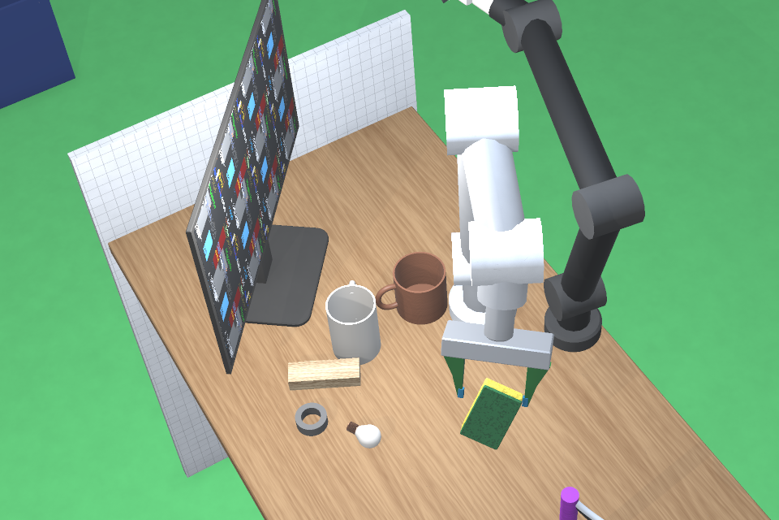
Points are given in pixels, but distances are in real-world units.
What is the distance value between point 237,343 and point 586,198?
62.7 cm

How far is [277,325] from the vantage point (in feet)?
7.389

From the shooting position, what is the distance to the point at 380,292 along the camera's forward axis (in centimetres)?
219.6

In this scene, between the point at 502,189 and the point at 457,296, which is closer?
the point at 502,189

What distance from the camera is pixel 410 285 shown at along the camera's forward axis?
2.283 metres

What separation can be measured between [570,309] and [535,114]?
170.0 centimetres

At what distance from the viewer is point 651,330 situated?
321.5 centimetres

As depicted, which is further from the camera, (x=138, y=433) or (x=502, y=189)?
(x=138, y=433)

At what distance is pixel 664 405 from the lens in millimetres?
2099

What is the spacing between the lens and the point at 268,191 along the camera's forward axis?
7.331 feet

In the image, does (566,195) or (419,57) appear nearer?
(566,195)

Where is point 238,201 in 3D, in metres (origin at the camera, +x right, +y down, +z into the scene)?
(-0.235, -0.091, 2.044)

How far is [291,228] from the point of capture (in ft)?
7.811

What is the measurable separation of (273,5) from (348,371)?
2.023 feet

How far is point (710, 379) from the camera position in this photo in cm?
311.2

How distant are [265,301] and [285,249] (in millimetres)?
121

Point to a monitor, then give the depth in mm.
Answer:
(252, 201), 2133 mm

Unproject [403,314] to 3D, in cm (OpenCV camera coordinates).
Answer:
(2.4, 9.3, 223.4)
